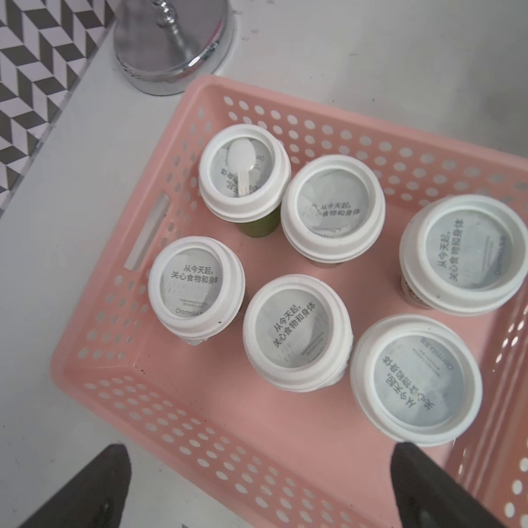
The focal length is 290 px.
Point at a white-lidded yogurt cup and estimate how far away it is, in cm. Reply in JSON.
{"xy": [415, 375], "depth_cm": 17.8}
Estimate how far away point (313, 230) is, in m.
0.209
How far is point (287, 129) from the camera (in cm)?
24.8
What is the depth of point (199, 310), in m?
0.208
